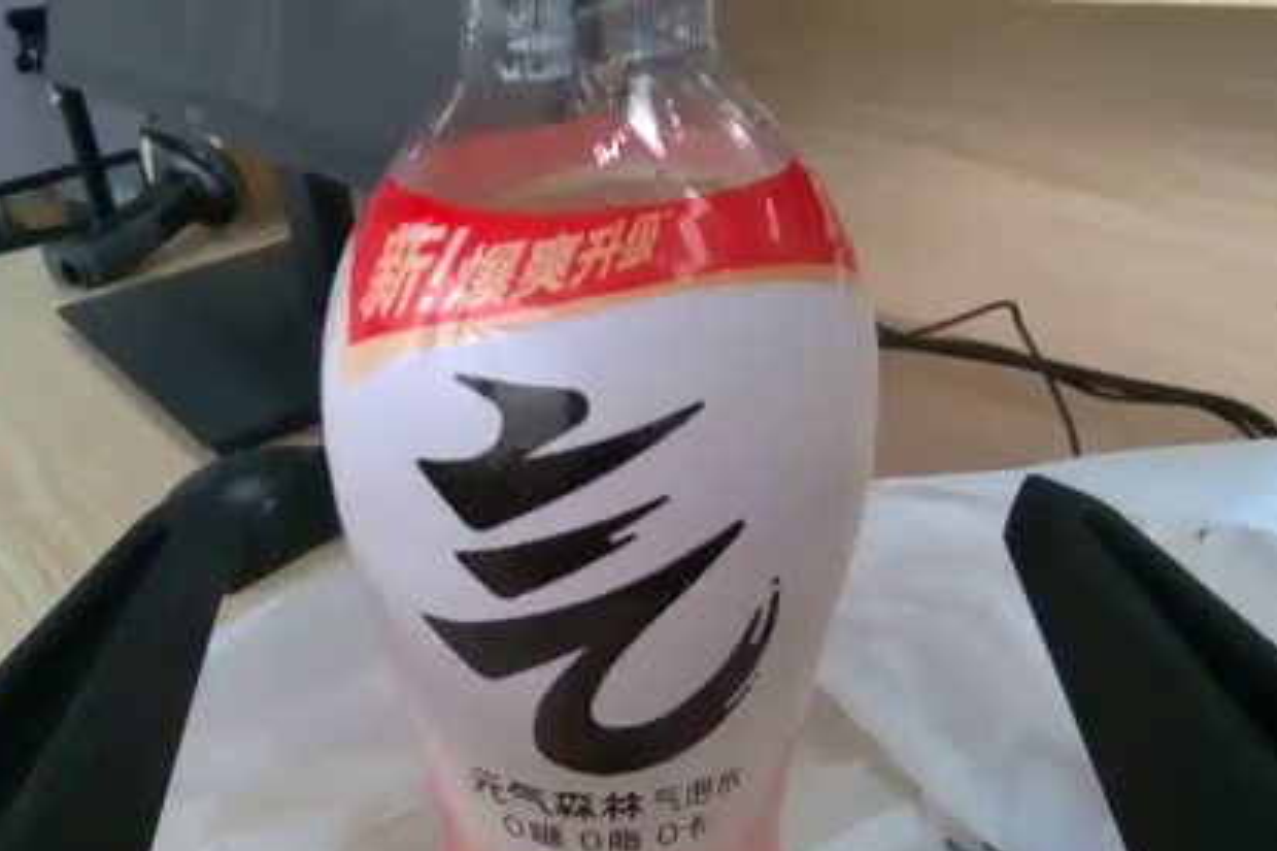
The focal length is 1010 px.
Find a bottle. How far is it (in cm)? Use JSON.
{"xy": [601, 357], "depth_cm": 8.2}
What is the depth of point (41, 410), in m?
0.46
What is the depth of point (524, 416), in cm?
8.4
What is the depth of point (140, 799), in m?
0.09
